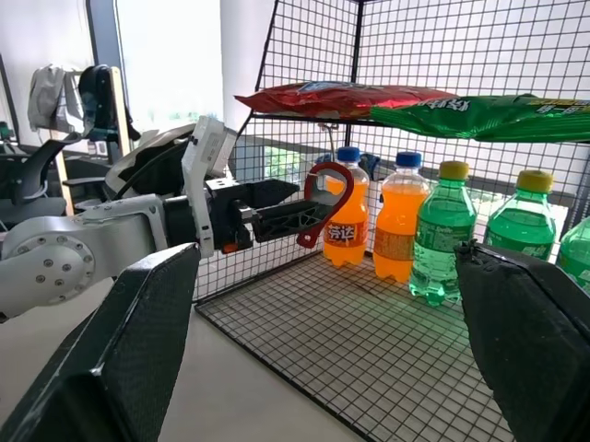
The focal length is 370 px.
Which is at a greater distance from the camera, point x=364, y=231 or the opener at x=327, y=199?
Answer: My answer is point x=364, y=231.
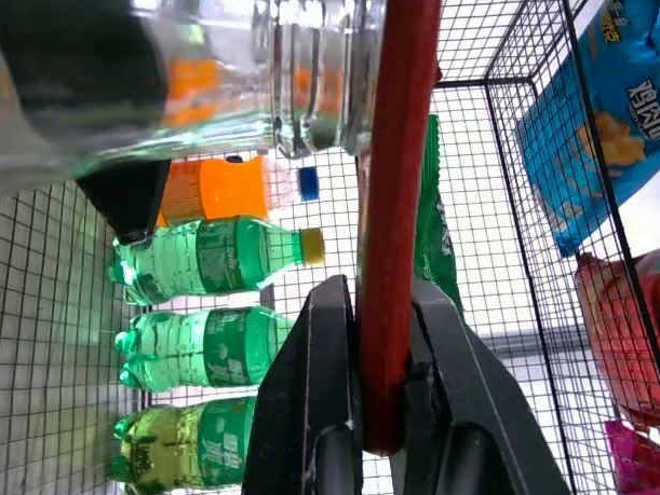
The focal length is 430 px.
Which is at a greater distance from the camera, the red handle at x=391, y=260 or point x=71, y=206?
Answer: My answer is point x=71, y=206.
